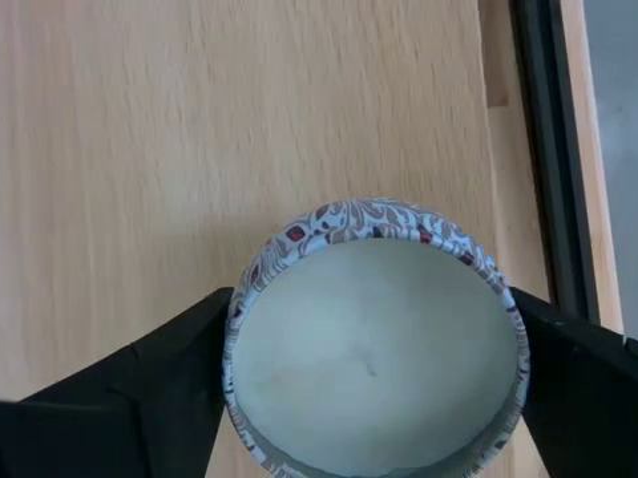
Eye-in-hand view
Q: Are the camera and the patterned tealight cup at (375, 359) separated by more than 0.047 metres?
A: Yes.
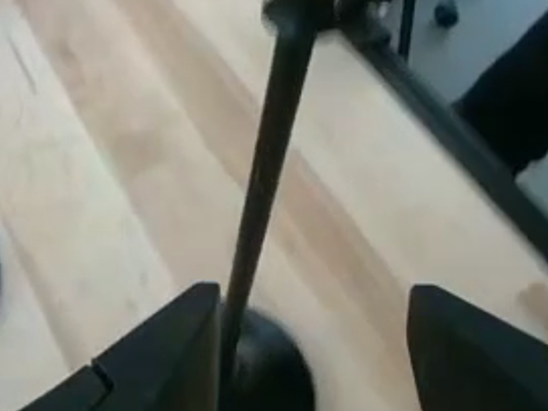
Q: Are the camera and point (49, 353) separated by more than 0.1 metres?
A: Yes.
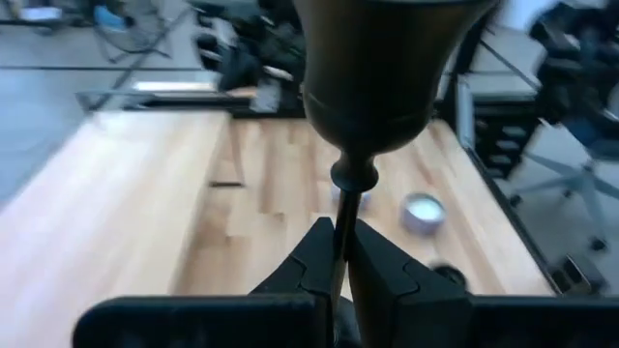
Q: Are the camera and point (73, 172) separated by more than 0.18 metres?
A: Yes.
